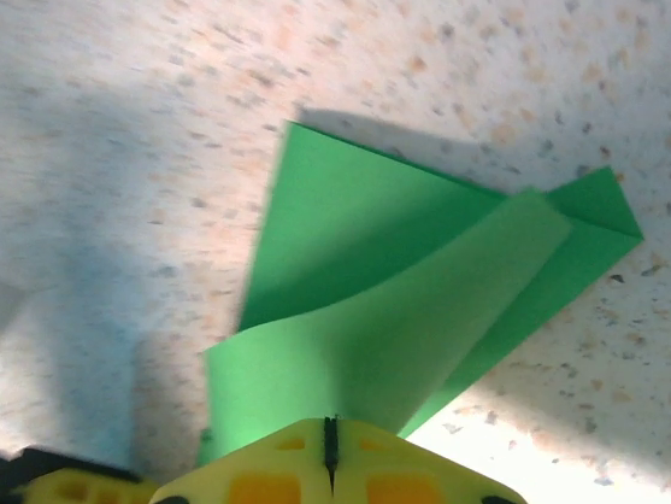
- How far does the spot at pixel <400, 262> lie from the point of view of this shot? Report lengths in millimeters. Format: JSON
- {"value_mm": 110}
- Does the gap between the lens and the spot at pixel <658, 124> exceed 40 millimetres? Format: JSON
- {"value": true}
- The spot at pixel <54, 428> — depth? Report lengths in millimeters. Format: JSON
- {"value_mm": 197}
